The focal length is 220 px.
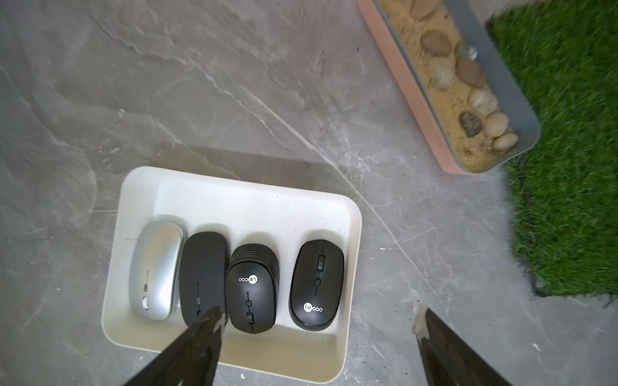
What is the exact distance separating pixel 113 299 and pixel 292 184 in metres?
0.245

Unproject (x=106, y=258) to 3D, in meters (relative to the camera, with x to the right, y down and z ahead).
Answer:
(-0.271, 0.080, 0.286)

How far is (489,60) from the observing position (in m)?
0.233

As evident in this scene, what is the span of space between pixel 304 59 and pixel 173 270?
0.293m

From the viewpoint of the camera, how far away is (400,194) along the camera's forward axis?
0.269m

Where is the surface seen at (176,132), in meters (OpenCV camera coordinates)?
(-0.177, -0.075, 0.284)

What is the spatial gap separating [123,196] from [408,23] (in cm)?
37.0

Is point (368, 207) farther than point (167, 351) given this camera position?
Yes

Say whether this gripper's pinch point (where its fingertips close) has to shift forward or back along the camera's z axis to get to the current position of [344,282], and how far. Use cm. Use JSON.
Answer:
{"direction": "forward", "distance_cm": 16.9}

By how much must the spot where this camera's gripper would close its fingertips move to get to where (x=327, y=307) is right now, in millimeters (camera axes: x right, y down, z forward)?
(17, 67, 145)

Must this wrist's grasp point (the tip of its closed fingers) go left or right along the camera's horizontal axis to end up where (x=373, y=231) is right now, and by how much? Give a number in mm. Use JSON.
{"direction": "right", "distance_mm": 77}

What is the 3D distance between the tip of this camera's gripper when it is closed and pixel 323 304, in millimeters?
158

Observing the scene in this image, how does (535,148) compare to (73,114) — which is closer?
(535,148)

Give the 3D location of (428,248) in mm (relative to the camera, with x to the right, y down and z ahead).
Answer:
(144, 63, 266)

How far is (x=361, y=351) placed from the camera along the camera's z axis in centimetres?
26.8

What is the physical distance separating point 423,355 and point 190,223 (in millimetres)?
278

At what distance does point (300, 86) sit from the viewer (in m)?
0.278

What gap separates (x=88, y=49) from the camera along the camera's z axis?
0.964 ft

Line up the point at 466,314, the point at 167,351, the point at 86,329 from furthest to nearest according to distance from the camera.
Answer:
the point at 86,329
the point at 466,314
the point at 167,351

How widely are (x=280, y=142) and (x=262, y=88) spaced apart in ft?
0.232

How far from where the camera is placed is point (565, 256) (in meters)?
0.243

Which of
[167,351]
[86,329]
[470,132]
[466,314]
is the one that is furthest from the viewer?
[86,329]

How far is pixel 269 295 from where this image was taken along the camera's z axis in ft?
0.808

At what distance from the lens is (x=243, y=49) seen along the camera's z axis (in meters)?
0.283

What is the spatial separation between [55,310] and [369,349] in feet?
1.355

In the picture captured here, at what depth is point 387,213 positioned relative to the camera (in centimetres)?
26.9
